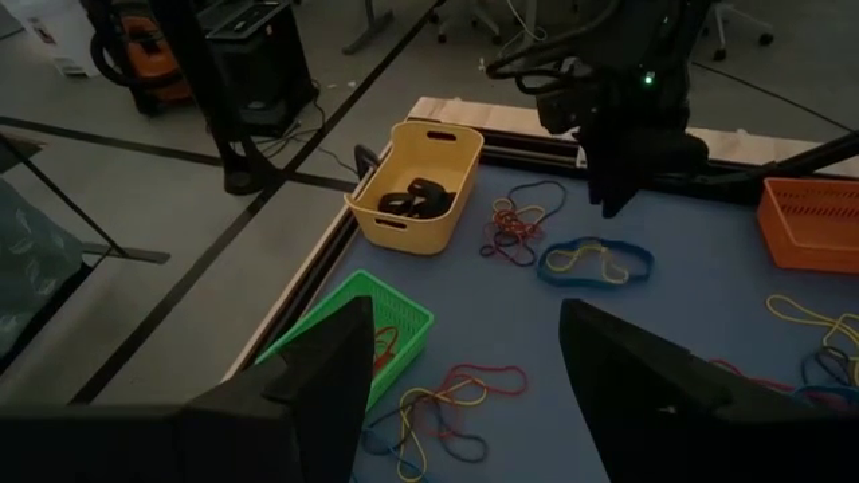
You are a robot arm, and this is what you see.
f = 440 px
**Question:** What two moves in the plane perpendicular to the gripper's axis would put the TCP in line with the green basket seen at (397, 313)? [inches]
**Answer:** 1.9 inches left, then 7.1 inches down

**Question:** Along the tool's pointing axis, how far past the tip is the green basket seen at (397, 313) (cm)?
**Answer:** about 33.1 centimetres

